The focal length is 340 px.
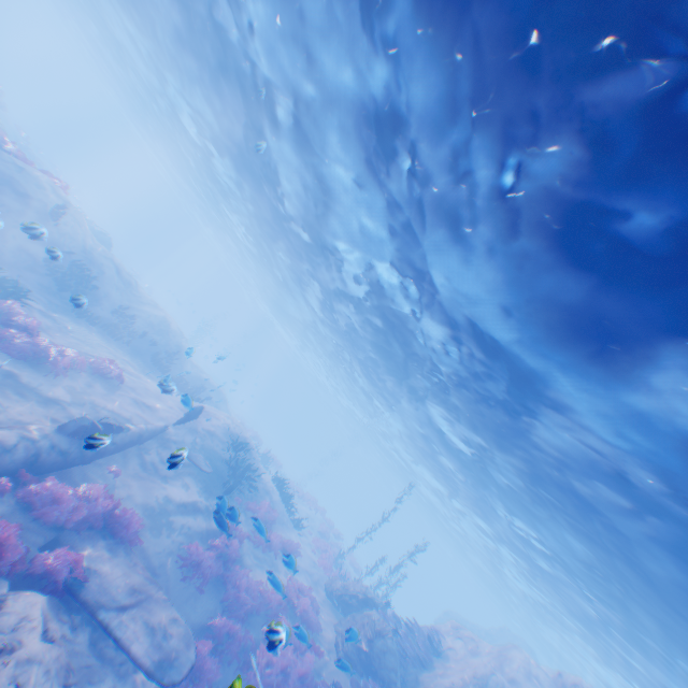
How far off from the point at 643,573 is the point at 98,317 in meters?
26.7

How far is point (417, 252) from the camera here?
39.5ft

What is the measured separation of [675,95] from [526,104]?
2.23 meters

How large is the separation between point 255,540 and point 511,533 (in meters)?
18.2

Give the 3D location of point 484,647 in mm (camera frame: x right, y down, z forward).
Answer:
(7296, 15794, 17891)

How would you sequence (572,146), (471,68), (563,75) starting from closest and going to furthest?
(563,75) → (572,146) → (471,68)

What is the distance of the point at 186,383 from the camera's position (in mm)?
22062

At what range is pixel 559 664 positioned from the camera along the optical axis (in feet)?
131

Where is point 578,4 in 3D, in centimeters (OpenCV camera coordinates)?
(337, -487, 494)

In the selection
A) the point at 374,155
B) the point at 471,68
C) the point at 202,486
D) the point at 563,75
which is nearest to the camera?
the point at 563,75

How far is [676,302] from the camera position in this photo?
6293 millimetres

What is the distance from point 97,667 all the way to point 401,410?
73.5 ft

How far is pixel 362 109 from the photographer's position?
389 inches

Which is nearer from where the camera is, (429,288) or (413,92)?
(413,92)

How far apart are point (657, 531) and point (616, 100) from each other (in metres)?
12.4

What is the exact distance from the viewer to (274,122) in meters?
14.8

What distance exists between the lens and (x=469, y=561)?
48.1m

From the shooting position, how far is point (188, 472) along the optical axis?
13.9 metres

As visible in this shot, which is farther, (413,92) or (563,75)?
(413,92)

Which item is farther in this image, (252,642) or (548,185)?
(252,642)

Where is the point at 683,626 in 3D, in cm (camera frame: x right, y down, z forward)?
(1272, 1058, 1290)

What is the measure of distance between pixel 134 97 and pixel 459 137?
152ft

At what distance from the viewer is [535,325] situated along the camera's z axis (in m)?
9.55
